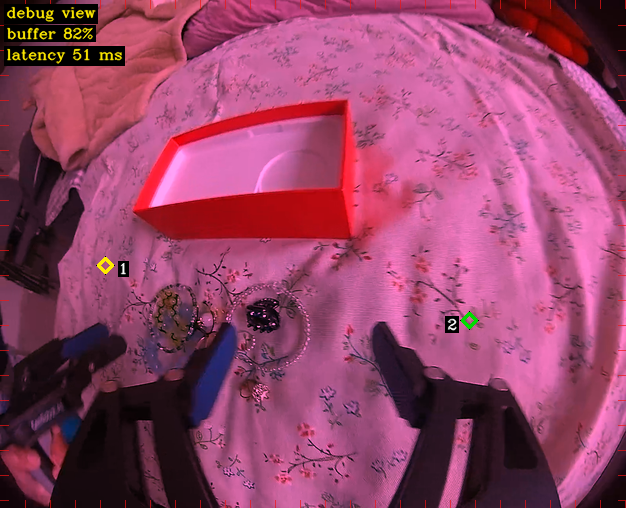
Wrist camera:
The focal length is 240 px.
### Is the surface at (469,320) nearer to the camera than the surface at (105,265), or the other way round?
The surface at (469,320)

